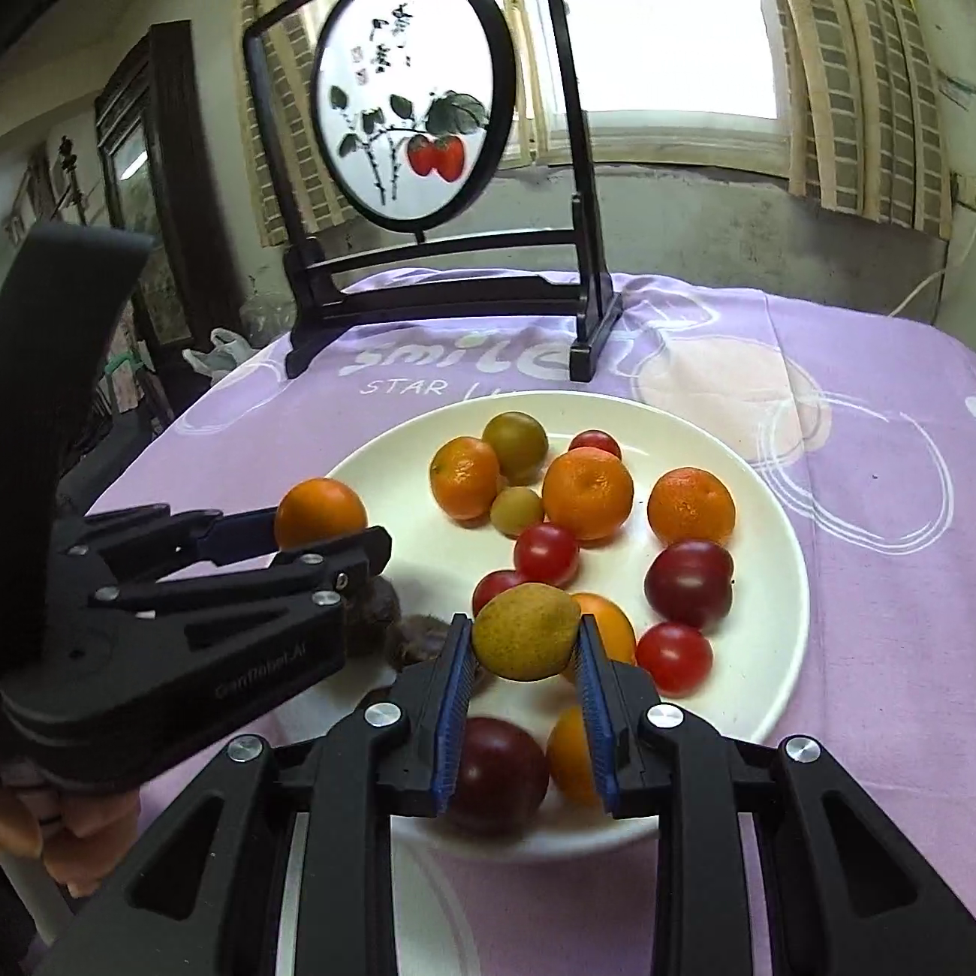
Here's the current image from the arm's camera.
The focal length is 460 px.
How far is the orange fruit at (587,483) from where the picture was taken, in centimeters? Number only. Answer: 21.5
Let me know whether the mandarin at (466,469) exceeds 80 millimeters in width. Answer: No
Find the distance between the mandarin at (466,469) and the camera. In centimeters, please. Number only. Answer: 23.2
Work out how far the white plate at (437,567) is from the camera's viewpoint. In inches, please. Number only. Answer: 9.2
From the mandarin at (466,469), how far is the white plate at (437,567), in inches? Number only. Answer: 2.1
